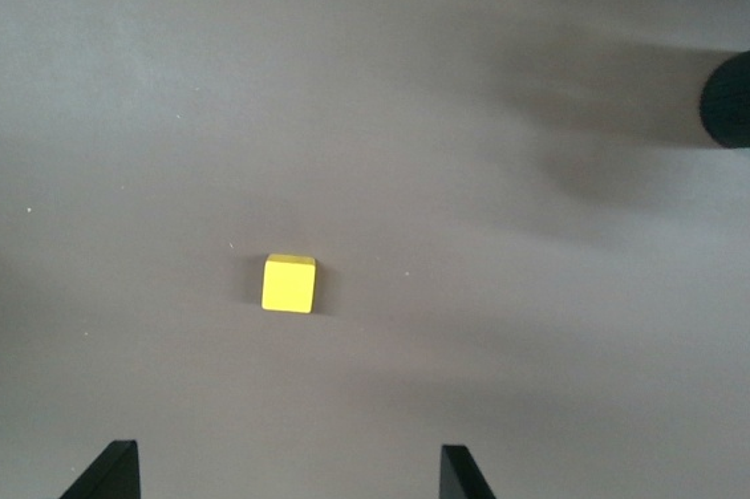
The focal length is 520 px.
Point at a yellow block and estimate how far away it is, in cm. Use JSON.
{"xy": [288, 274], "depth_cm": 51.2}
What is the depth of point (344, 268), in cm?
56.1
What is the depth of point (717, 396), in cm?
58.8
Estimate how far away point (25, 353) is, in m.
0.580
